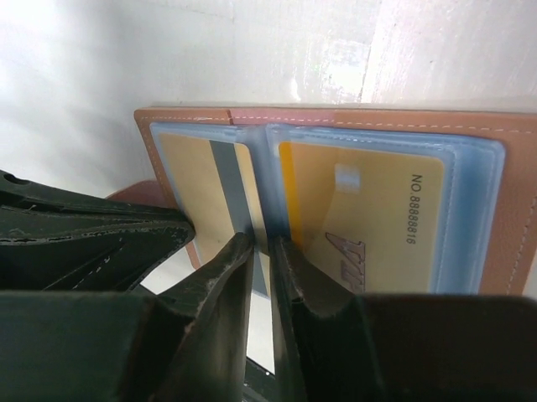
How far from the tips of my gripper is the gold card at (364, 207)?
56 mm
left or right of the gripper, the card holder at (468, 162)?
right
